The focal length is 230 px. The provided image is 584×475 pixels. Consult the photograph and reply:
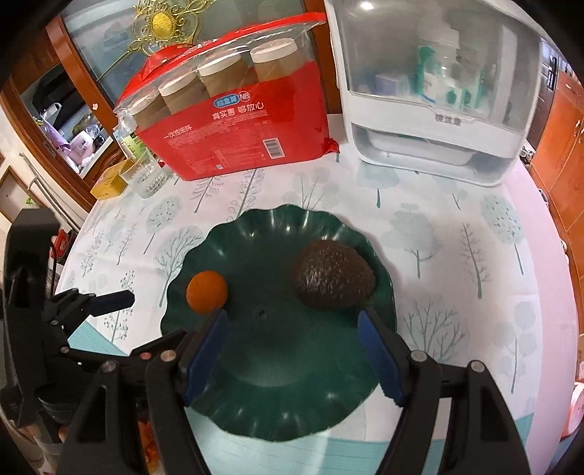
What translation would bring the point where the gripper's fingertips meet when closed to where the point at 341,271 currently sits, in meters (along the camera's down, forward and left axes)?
(-0.021, 0.037, -0.036)

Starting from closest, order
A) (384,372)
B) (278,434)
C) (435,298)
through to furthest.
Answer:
(384,372) → (278,434) → (435,298)

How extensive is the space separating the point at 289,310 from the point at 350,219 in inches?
4.94

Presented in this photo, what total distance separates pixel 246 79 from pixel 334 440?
39.3 centimetres

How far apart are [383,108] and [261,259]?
8.52 inches

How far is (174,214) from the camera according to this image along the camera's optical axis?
1.115 feet

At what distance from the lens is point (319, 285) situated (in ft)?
0.556

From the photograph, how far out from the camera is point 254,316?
21.5 cm

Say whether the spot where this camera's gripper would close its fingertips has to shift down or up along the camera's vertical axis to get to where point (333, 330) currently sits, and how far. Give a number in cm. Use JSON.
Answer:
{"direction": "down", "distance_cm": 3.5}

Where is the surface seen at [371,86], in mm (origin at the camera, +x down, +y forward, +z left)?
(-193, 197, -91)

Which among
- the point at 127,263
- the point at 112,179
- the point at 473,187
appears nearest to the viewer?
the point at 473,187

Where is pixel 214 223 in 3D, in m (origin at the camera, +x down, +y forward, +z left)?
(-0.040, 0.302, 0.111)

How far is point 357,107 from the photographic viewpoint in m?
0.205

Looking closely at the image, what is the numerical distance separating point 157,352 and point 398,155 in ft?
1.135

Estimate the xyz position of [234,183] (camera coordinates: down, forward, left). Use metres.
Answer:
(-0.107, 0.336, 0.092)

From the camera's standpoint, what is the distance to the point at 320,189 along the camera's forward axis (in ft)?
0.938

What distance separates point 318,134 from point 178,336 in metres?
0.299

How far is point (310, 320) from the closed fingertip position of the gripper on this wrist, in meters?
0.078

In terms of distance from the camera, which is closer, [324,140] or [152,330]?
[152,330]

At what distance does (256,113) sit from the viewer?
23.8cm

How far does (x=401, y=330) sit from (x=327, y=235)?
0.393ft

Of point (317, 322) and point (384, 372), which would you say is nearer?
point (384, 372)

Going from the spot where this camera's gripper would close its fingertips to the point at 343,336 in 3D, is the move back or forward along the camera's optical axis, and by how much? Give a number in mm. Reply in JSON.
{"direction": "forward", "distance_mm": 54}

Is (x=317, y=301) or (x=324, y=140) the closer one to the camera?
(x=317, y=301)

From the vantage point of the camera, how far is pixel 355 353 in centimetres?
16.8

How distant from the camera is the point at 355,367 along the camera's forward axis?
16.0 cm

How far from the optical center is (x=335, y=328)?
7.50 inches
